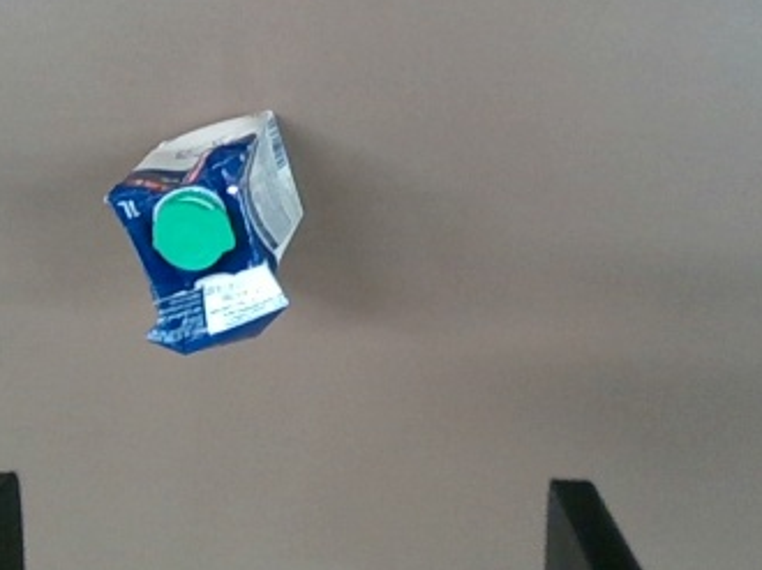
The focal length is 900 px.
From the jaws, how far left or right is the milk seen at <199, 236>?
Left: 51 mm
How far forward of the tool tip is the milk seen at <199, 236>, along the tool axis?
212 mm
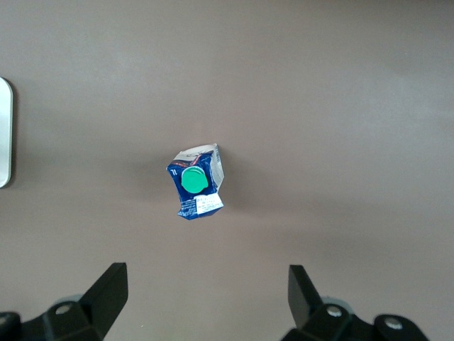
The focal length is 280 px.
From the jaws, how far left or right is the light milk seen at <196, 183>?
Left: 29 mm
How far forward of the tool tip is the light milk seen at <196, 183>, along the tool axis?
196 mm
